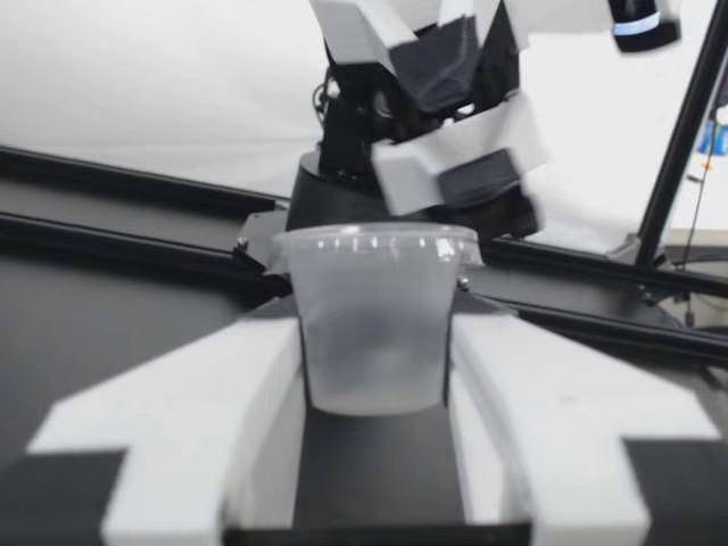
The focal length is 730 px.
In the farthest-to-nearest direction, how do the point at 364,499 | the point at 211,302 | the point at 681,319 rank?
the point at 681,319 → the point at 211,302 → the point at 364,499

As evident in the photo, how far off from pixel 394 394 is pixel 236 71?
82.8 centimetres

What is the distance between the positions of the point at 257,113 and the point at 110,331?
1.579 ft

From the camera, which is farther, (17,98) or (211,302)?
(17,98)

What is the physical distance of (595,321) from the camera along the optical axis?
0.617 meters

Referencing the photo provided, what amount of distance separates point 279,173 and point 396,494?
617 millimetres

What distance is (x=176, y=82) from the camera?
86.6 centimetres

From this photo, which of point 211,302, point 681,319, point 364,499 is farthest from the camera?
point 681,319

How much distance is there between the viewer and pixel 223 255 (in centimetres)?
59.9

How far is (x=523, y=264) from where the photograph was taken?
2.500 ft

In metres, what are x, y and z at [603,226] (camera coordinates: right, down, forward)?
(0.261, -0.051, 0.873)

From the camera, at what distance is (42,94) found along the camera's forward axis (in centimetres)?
84.1

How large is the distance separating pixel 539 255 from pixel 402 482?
427 millimetres

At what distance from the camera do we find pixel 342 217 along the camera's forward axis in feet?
1.839

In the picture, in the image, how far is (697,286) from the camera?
784 millimetres

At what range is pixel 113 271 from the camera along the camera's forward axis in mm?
568

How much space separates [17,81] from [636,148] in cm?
71.4

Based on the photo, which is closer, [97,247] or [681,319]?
[97,247]

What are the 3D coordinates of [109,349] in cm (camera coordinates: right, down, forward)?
(-17.7, 5.2, 46.4)

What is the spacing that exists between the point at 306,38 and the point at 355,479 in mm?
622

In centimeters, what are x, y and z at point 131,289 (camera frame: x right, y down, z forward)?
(-19.2, 1.5, 54.6)

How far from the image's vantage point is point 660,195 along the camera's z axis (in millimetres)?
758
